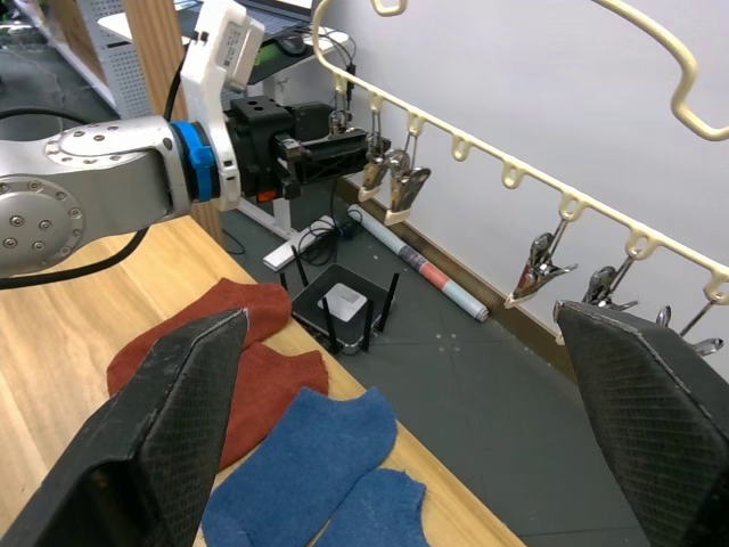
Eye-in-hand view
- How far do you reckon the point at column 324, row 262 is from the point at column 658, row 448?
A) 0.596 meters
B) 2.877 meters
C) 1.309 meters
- C
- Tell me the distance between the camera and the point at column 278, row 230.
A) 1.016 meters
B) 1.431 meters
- B
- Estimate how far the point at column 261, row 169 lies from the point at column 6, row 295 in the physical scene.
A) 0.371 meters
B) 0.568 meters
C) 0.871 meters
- A
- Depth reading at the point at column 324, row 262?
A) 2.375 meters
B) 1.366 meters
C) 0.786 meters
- B
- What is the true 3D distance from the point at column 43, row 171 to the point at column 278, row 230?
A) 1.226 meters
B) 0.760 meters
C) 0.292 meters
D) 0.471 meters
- A
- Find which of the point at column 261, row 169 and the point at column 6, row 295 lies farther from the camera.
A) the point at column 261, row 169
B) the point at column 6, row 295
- B
